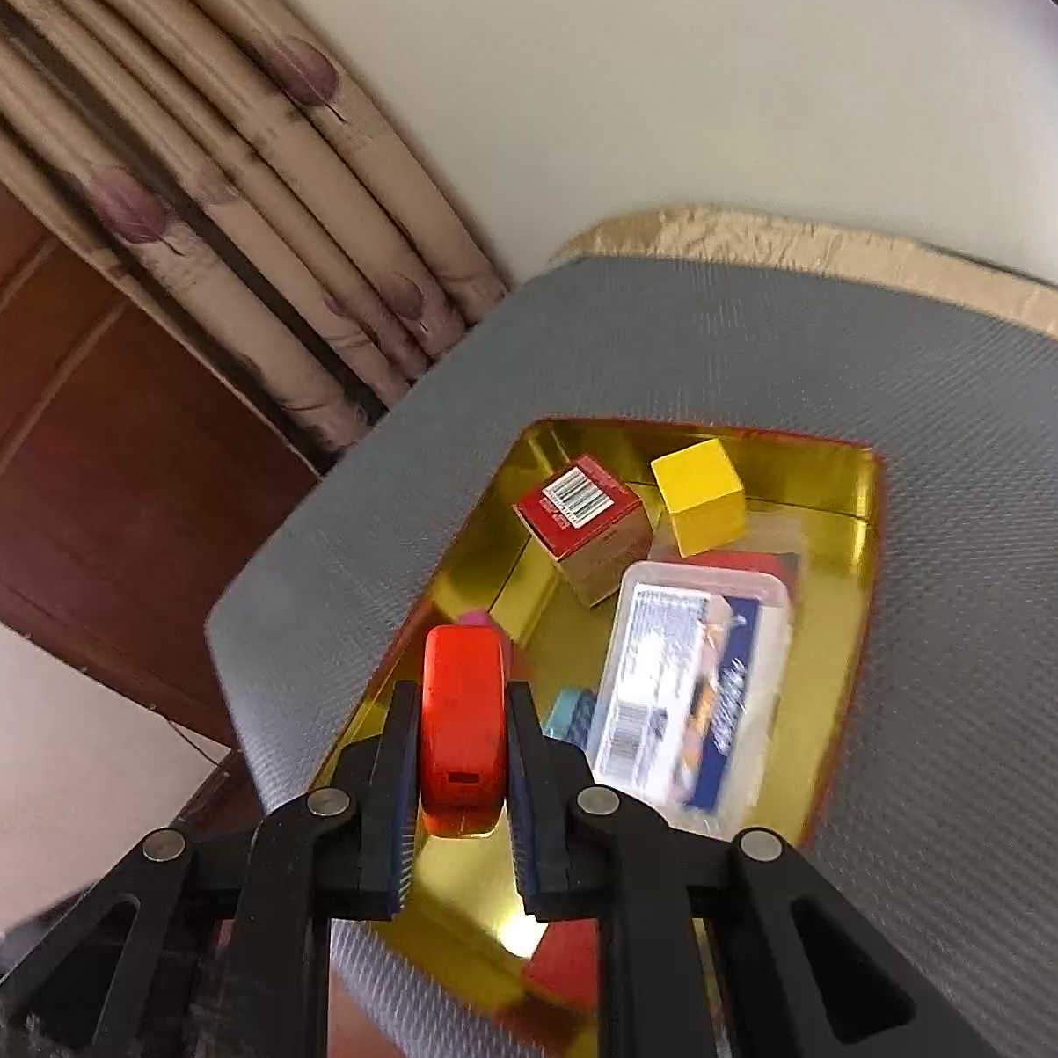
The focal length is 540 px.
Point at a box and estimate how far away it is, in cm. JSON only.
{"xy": [583, 514], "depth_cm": 22.0}
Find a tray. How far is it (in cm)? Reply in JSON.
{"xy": [461, 928], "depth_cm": 18.7}
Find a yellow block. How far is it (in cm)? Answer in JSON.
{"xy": [705, 499], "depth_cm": 18.0}
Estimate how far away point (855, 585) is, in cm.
17.8
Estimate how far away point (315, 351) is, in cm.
68.7
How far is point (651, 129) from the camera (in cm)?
34.8
